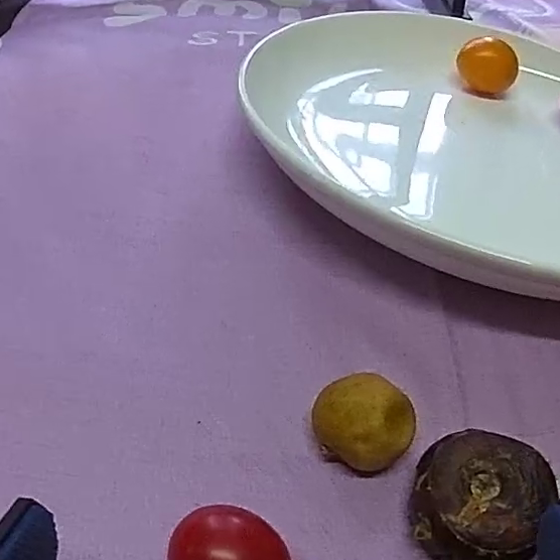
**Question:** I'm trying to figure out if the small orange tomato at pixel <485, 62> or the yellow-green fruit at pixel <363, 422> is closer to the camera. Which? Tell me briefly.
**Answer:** The yellow-green fruit.

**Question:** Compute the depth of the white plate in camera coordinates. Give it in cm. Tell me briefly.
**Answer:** 26.9 centimeters, roughly.

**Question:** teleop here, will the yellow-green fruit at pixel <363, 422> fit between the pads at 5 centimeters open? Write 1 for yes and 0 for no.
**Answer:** 1

